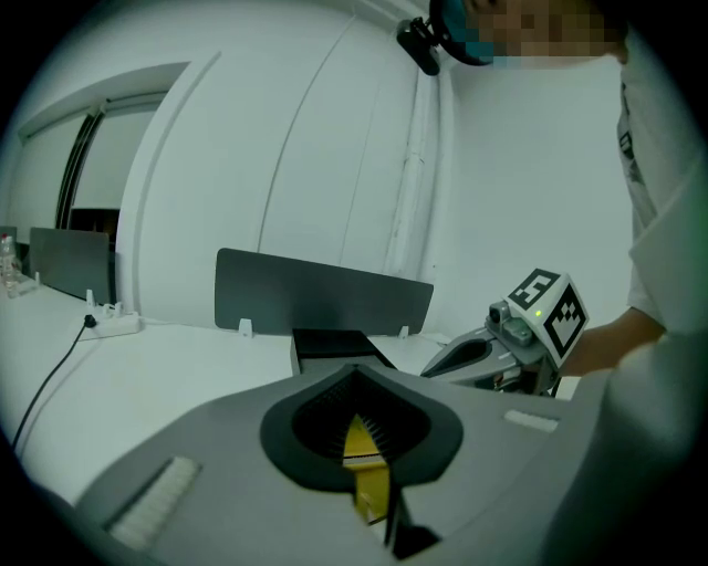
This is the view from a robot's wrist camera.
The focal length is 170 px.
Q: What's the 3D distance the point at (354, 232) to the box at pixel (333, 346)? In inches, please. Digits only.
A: 17.7
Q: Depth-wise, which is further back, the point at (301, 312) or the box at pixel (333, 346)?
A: point at (301, 312)
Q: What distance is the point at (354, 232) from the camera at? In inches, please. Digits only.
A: 25.7
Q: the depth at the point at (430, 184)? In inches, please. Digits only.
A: 30.2
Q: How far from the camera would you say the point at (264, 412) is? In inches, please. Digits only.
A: 1.8
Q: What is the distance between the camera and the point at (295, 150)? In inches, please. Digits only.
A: 19.6
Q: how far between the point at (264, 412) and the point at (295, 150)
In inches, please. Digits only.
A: 28.2
